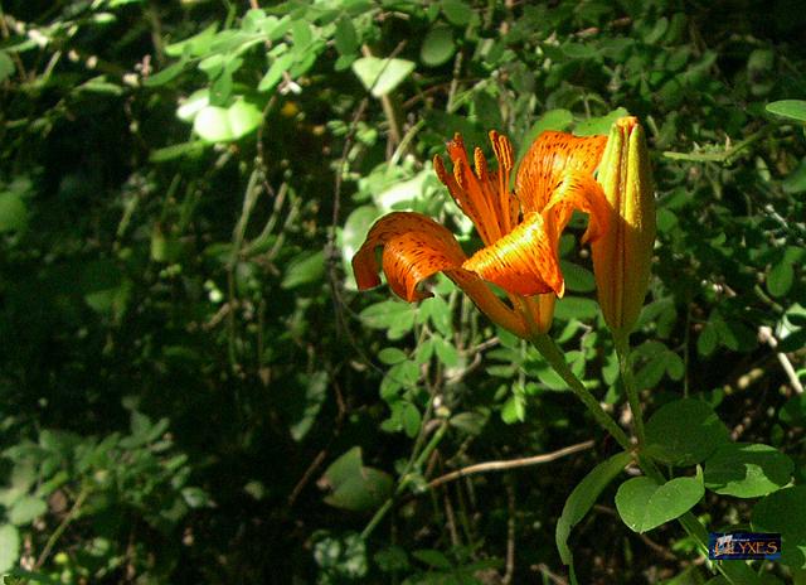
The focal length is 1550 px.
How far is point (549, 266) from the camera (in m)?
0.468
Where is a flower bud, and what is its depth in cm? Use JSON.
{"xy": [626, 227], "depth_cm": 50.9}
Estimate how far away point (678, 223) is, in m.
0.661
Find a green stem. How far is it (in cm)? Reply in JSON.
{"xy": [579, 387], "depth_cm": 52.9}
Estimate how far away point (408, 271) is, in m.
0.501
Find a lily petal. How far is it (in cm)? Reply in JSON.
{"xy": [422, 262], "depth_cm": 50.1}
